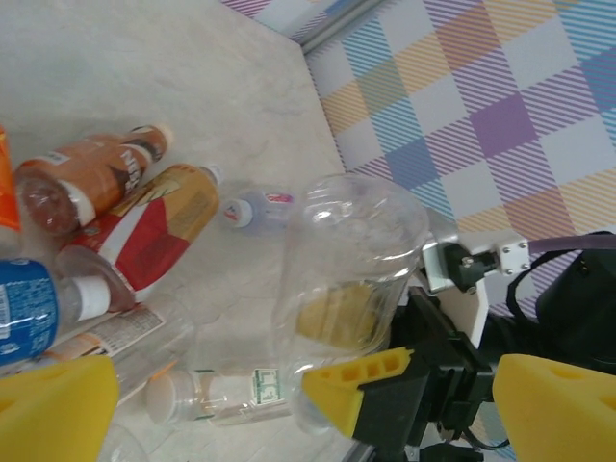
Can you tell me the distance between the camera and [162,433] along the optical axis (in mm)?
316

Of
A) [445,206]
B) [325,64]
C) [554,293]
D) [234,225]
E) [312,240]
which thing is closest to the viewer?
[312,240]

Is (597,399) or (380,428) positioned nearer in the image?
(597,399)

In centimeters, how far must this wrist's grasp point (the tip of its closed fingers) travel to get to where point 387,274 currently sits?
12.0

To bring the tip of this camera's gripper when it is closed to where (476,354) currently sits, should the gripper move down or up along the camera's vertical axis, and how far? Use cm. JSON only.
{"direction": "down", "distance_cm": 3.4}

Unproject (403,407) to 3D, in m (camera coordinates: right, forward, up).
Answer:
(0.056, 0.207, -0.096)

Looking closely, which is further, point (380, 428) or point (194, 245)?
point (194, 245)

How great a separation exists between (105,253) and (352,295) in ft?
0.57

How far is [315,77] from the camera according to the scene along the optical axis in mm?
848

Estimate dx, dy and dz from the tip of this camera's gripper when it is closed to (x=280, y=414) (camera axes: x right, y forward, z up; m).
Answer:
(-0.023, 0.296, -0.153)

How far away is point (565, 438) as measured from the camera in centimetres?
6.9

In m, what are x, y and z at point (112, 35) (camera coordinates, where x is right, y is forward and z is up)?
(-0.208, 0.408, 0.215)

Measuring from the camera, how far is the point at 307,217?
0.634 feet

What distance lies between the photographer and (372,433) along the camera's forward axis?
21.2cm

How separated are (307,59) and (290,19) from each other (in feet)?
0.35

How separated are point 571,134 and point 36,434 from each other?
766mm

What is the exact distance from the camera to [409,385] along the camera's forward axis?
201 millimetres

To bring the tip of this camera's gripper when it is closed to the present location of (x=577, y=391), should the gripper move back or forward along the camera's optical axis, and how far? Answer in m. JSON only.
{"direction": "back", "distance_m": 0.023}

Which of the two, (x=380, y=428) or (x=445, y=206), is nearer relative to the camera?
(x=380, y=428)

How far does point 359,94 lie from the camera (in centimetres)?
80.1

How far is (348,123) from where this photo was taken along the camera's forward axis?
820 millimetres

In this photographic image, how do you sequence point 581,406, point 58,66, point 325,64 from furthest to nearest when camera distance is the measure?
point 325,64 → point 58,66 → point 581,406

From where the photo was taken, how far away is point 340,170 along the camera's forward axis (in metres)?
0.77

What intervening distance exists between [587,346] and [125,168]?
34.2 cm

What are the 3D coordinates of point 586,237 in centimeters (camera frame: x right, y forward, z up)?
(16.7, 22.0, -0.3)

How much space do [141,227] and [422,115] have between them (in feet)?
2.03

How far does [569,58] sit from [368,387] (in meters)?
0.68
